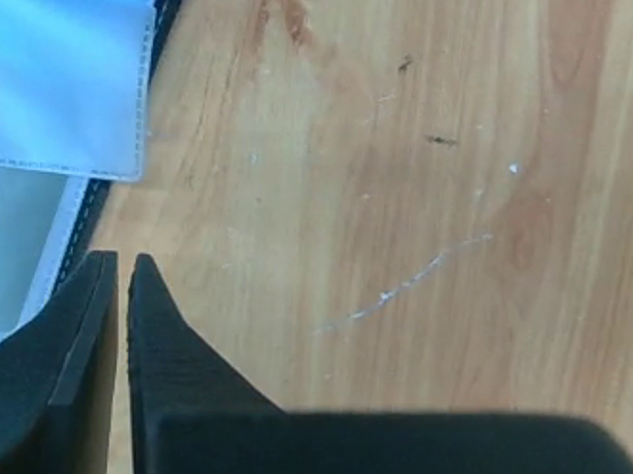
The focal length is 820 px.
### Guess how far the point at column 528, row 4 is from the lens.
180 millimeters

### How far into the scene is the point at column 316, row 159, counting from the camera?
182 millimeters

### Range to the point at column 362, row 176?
185 millimeters

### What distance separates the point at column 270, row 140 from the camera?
179 millimeters

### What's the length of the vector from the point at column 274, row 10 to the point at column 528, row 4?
53 millimeters

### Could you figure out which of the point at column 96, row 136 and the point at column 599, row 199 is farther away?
the point at column 599, row 199

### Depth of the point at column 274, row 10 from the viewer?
171 millimeters

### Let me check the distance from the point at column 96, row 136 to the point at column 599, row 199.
112 millimeters

